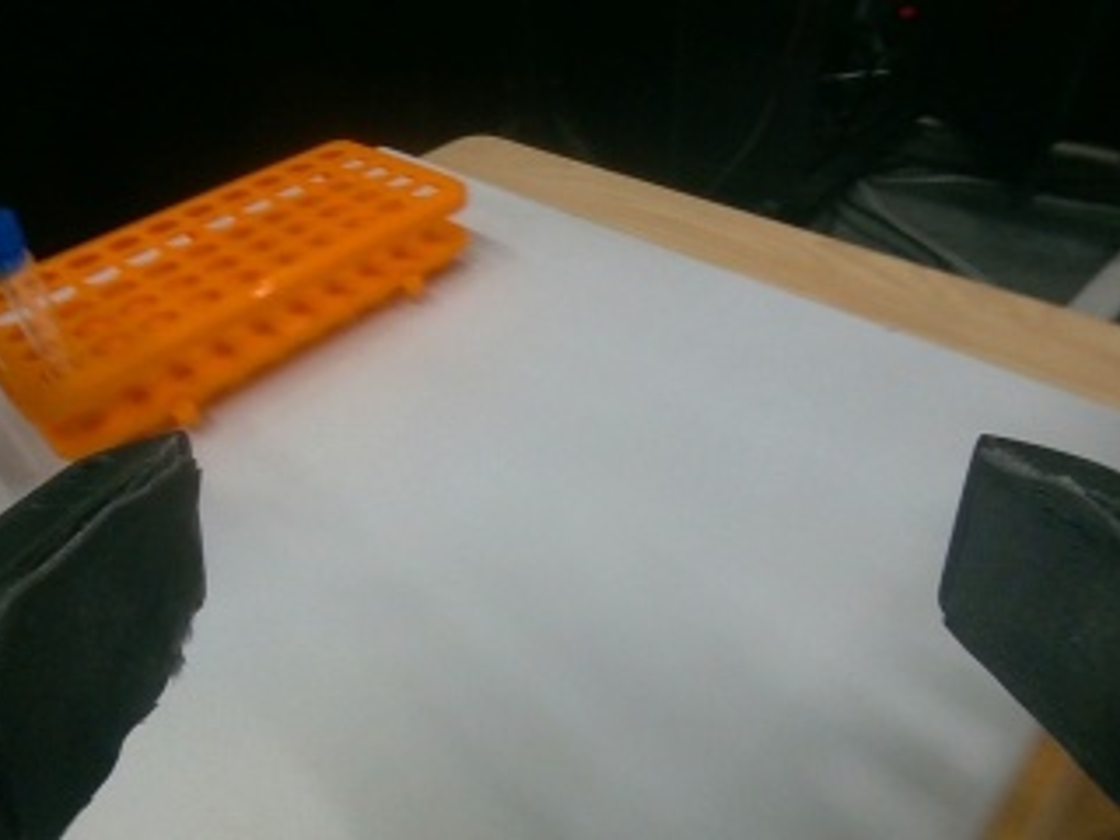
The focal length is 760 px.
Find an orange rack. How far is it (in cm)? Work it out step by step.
Location: (225, 264)
Edge pixels: (7, 388), (462, 198)
Size in the image = √((462 − 7)² + (388 − 198)²) = 493 px
Real size ≈ 23.2 cm
Depth = focal length × real size ÷ size in the image = 760 × 23.2 ÷ 493 = 35.8 cm
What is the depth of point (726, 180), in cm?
150.0
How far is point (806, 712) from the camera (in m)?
0.225
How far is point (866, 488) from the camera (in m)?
0.287
